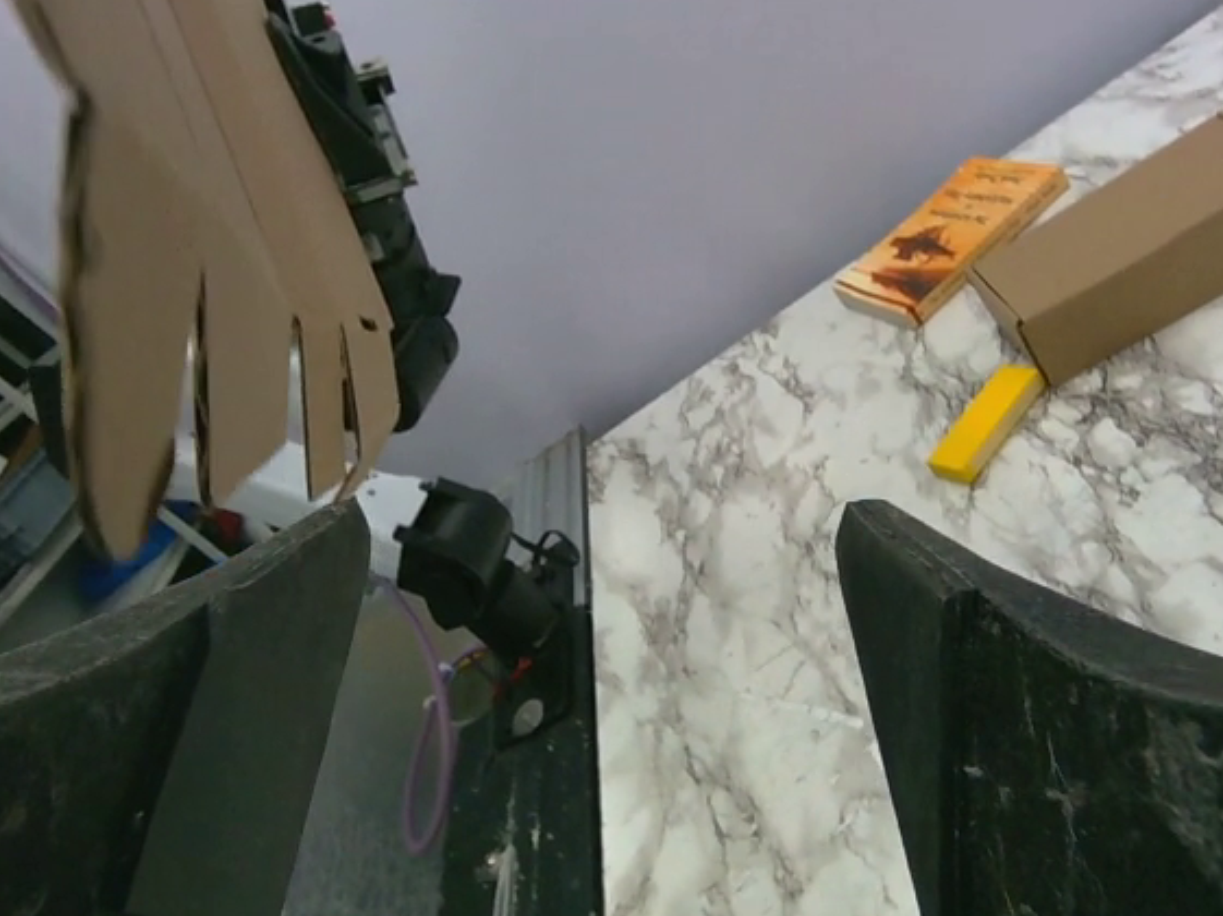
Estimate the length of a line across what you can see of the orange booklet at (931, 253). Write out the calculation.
Real size: about 18.2 cm
Edge pixels: (867, 311), (1033, 163)
Size in pixels = sqrt((1033 - 867)^2 + (311 - 163)^2) = 222 px
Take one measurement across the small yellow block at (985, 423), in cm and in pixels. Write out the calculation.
Real size: about 9.2 cm
Edge pixels: (944, 478), (1029, 367)
Size in pixels = sqrt((1029 - 944)^2 + (478 - 367)^2) = 140 px
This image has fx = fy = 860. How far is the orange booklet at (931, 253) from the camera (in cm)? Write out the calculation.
Depth = focal length * real size / size in pixels = 860 * 18.2 / 222 = 70.5 cm
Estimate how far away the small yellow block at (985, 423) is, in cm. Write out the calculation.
Depth = focal length * real size / size in pixels = 860 * 9.2 / 140 = 56.5 cm
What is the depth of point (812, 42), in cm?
76.7
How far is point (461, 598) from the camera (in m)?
0.628
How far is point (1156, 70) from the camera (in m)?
0.726
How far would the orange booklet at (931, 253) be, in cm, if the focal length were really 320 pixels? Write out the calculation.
Depth = focal length * real size / size in pixels = 320 * 18.2 / 222 = 26.2 cm
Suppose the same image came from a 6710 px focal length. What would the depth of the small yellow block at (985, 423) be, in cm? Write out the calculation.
Depth = focal length * real size / size in pixels = 6710 * 9.2 / 140 = 440.9 cm
